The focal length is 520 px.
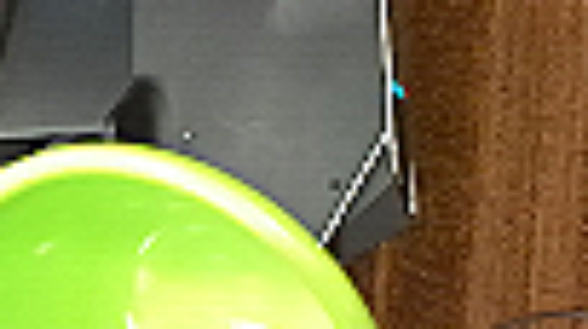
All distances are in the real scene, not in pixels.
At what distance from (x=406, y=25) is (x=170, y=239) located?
1.948 feet

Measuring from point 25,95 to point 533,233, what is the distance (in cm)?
61.2

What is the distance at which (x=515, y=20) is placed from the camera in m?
0.67

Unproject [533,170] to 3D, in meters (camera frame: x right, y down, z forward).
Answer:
(0.302, 0.007, 0.665)

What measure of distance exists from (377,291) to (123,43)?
1.461 ft

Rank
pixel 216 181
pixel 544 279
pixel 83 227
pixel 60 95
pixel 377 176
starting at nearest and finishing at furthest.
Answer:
pixel 216 181
pixel 83 227
pixel 377 176
pixel 60 95
pixel 544 279

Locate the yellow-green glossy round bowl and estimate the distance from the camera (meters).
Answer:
(147, 308), 0.164 meters

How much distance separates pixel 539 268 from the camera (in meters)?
0.66

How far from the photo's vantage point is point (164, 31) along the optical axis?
0.46 m

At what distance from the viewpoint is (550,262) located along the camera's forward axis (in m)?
0.66

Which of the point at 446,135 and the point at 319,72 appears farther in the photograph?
the point at 446,135

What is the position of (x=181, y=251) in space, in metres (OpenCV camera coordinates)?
(-0.038, 0.029, 0.173)

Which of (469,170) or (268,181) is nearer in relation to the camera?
(268,181)

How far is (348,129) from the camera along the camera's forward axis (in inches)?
16.01

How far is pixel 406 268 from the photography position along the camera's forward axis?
27.28 inches

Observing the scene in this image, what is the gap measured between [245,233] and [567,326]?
0.64 m

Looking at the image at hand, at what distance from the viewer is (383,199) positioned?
401 mm

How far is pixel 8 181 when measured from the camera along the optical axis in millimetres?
136
